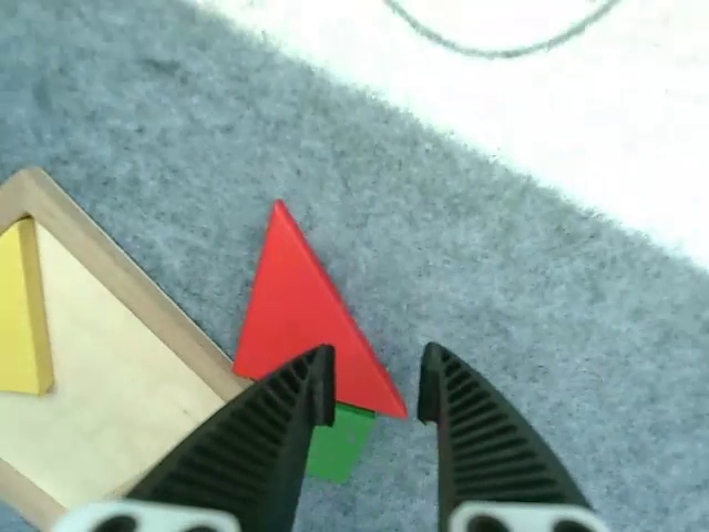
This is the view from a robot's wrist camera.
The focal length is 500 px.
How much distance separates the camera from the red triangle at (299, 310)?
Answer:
173 mm
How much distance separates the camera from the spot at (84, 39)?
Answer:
150 mm
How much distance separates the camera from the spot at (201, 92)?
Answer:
155 mm
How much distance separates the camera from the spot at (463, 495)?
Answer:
81 mm
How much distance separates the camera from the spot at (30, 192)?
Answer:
160 mm
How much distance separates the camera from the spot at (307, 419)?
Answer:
107 mm
